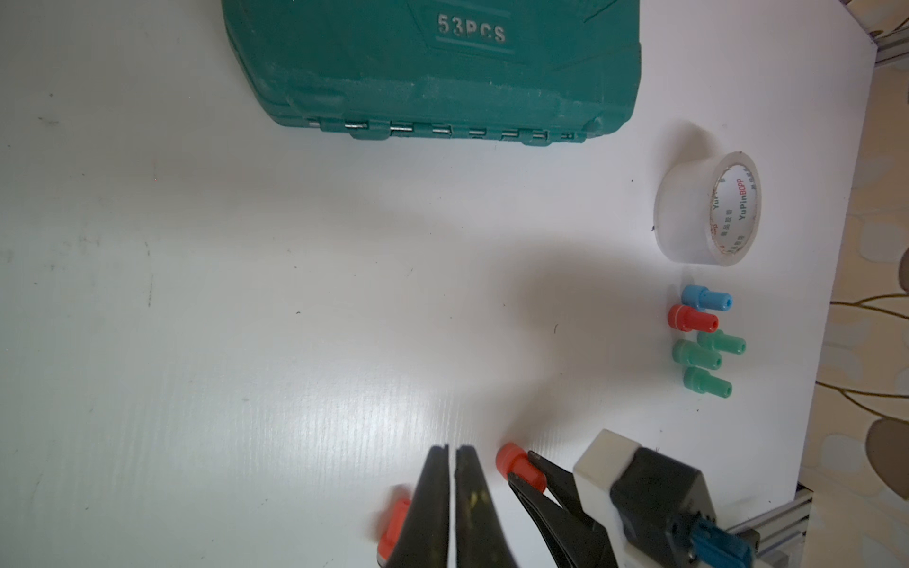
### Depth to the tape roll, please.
Around 27.9cm.

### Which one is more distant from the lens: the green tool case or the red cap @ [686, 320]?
The red cap.

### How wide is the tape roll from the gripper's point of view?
Around 10.7cm.

